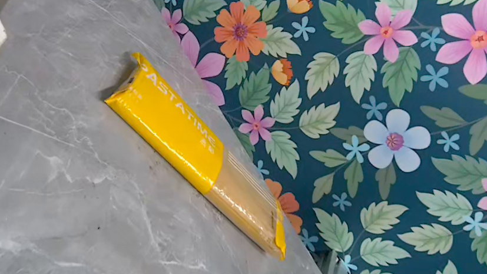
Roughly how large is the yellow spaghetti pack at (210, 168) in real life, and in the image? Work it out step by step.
True span ~ 26.5 cm
Edge pixels: (126, 80), (285, 246)
Apparent span = sqrt((285 - 126)**2 + (246 - 80)**2) = 230 px
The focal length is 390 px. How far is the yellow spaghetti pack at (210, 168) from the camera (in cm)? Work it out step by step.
Distance = focal length * true span / apparent span = 390 * 26.5 / 230 = 44.9 cm
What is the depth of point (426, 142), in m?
0.557
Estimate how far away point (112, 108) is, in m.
0.408
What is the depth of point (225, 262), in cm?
43.0
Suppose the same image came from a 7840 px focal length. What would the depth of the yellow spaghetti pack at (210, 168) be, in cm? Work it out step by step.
Distance = focal length * true span / apparent span = 7840 * 26.5 / 230 = 903.3 cm
